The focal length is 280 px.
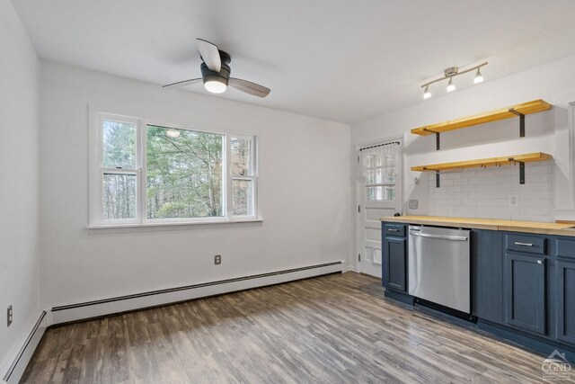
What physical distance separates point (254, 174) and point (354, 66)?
1922 millimetres

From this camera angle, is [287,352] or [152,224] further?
[152,224]

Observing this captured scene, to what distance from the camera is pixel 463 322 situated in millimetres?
2723

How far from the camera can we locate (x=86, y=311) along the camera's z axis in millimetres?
2779

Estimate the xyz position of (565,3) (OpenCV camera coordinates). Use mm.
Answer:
(1872, -1270, 1859)

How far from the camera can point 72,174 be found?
2760 millimetres

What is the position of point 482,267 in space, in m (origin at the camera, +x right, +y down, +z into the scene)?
(1.83, 0.71, 2.59)

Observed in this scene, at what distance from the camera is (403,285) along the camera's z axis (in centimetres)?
322

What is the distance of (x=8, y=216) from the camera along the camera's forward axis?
6.09 ft

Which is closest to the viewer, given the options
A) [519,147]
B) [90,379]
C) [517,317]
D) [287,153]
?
[90,379]

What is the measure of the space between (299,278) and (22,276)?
3.16 metres

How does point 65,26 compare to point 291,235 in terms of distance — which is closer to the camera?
point 65,26

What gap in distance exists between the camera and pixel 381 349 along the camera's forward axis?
2242mm

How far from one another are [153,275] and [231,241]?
0.99 metres

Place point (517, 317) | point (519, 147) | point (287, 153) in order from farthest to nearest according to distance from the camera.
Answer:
point (287, 153) → point (519, 147) → point (517, 317)

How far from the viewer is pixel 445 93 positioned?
135 inches

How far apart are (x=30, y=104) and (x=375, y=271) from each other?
4573mm

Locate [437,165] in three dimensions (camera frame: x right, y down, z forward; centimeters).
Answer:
(179, -31, 330)

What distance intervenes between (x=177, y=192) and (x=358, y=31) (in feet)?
8.61

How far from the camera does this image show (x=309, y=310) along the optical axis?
3.06 meters

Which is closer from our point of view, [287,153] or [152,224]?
[152,224]

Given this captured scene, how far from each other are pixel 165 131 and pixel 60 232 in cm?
150

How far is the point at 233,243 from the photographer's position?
12.1 ft
